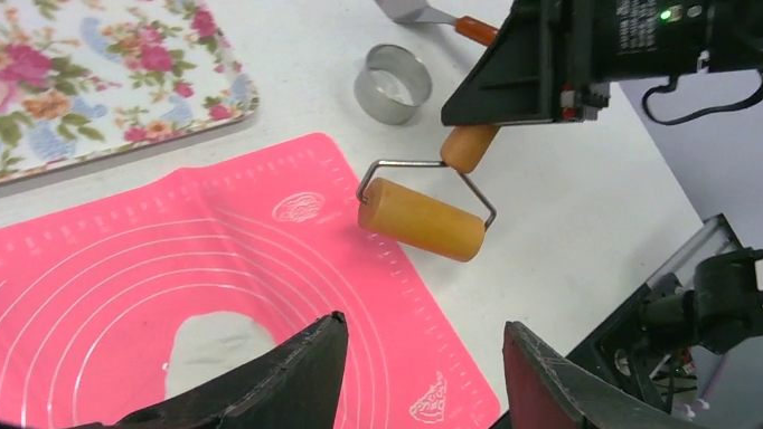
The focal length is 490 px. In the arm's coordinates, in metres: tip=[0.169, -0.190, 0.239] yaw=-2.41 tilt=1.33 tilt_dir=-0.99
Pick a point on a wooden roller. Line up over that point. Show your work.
Wooden roller: at (407, 217)
Going straight down, the gripper lands at: (255, 409)
Gap right in the picture ≈ 0.069 m
Gap up in the picture ≈ 0.133 m
Picture right, in the arm's axes = (cos(yaw), sin(yaw)) = (cos(-2.41), sin(-2.41)) = (-0.744, -0.668)
Picture up, in the arm's axes = (-sin(yaw), cos(yaw)) = (0.668, -0.744)
Move = gap right · picture right + gap up · picture up = 0.069 · (-0.744, -0.668) + 0.133 · (0.668, -0.744) = (0.038, -0.145) m
Goal = tip + move = (0.169, -0.190) + (0.038, -0.145) = (0.207, -0.335) m
Distance to move = √(0.038² + (-0.145)²) = 0.150 m
Already lined up (within 0.02 m)? 0.150 ≥ 0.02, so no
